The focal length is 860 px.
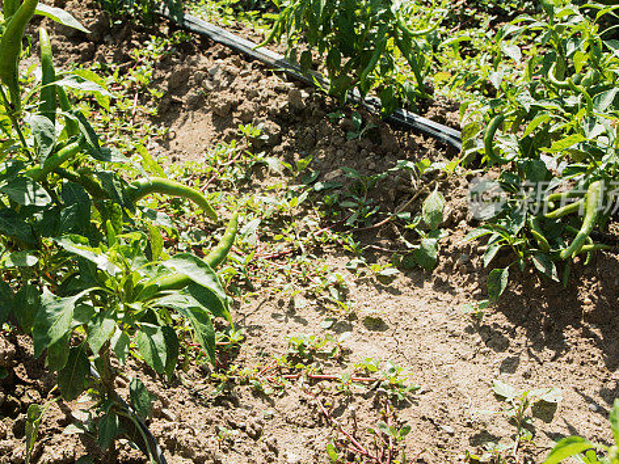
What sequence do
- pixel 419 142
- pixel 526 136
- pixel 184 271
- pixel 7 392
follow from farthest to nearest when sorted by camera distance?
pixel 419 142 > pixel 526 136 > pixel 7 392 > pixel 184 271

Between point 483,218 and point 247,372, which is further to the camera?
point 483,218

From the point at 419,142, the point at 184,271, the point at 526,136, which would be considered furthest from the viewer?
the point at 419,142

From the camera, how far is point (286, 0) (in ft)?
12.4

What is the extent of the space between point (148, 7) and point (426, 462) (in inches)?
110

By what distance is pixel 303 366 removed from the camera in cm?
299

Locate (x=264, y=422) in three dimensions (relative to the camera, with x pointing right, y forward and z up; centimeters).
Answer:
(-15, 281, -62)

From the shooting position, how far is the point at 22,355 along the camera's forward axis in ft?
8.98

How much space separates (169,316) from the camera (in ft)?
7.21

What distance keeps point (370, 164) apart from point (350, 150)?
0.41 feet

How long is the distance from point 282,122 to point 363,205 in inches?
25.0

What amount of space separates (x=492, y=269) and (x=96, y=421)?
1648mm

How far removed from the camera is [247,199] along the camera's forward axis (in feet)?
11.9

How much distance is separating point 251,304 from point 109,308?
1.25 meters

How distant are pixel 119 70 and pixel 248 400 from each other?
7.28 ft

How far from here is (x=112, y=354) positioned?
106 inches

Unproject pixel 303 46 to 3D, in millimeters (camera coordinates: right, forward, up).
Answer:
(-30, 4363, 946)

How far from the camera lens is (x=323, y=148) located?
3901 millimetres

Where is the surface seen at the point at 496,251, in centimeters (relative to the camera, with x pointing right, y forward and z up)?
(69, 327, -7)

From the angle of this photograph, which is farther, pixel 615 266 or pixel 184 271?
pixel 615 266

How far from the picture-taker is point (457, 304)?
331cm

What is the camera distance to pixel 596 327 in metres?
3.22

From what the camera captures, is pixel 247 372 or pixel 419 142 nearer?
pixel 247 372
